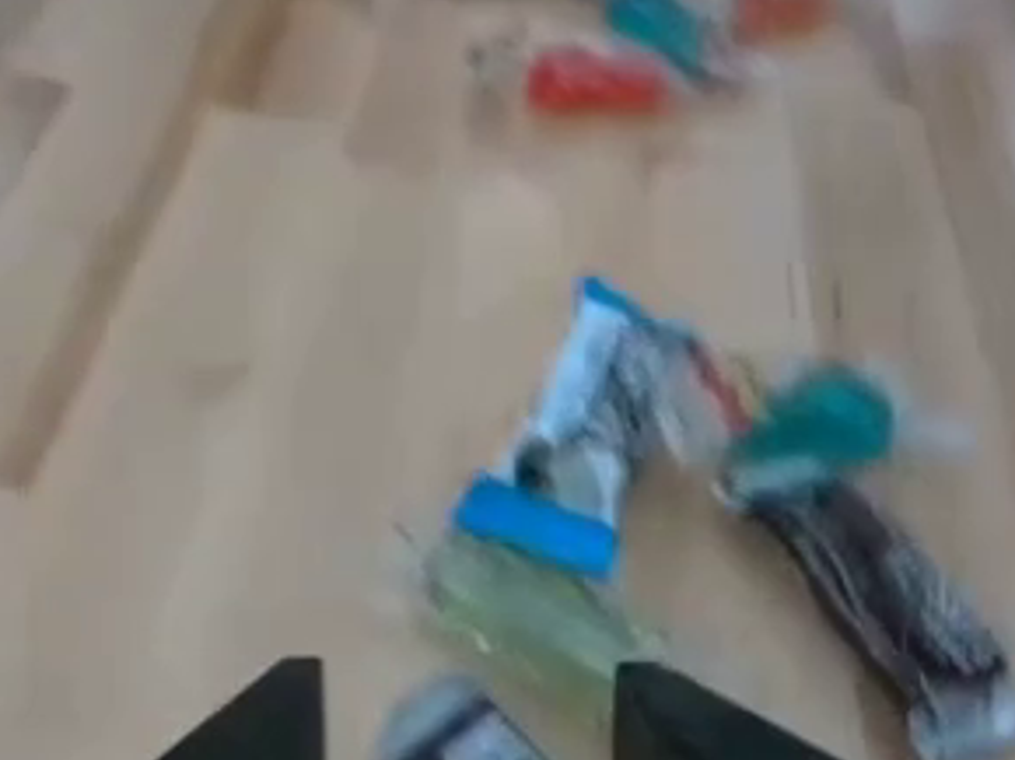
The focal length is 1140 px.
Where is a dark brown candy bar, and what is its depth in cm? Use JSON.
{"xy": [887, 590], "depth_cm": 23.1}
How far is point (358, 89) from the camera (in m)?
0.354
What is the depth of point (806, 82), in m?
0.375
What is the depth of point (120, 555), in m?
0.238
